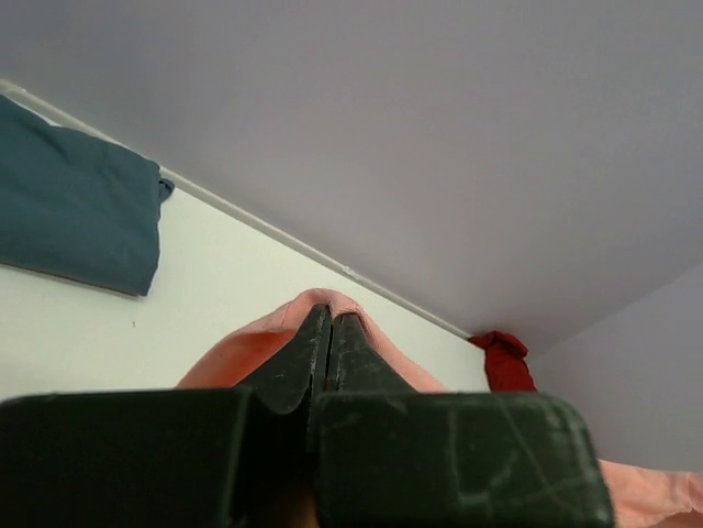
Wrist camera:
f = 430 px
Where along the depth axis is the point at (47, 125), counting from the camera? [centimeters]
The range from the camera to the point at (47, 125) is 47.5cm.
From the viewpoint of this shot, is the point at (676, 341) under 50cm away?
no
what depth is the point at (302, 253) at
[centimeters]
From the viewpoint of this photo, the point at (302, 253) is 72.4cm away.
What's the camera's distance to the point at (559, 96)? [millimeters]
The distance from the camera to the point at (559, 96) is 597mm.
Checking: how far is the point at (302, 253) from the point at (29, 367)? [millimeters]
As the crow flies, the point at (302, 253) to the point at (29, 367) is 428mm.
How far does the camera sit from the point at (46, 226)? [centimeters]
In camera coordinates, the point at (46, 226) has a depth of 39.8cm.
